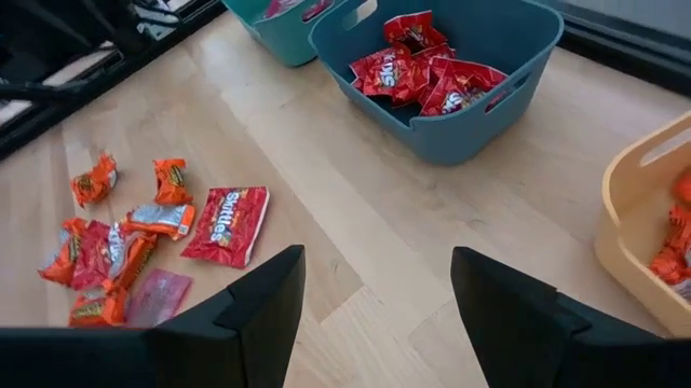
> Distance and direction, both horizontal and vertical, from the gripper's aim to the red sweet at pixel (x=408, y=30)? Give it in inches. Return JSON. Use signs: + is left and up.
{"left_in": -2.1, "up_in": 3.5}
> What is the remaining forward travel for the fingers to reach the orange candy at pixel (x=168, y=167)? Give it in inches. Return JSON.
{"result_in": 11.1}
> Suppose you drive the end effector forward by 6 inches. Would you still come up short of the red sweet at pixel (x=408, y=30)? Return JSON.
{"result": true}
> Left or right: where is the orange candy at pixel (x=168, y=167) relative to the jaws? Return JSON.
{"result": "left"}
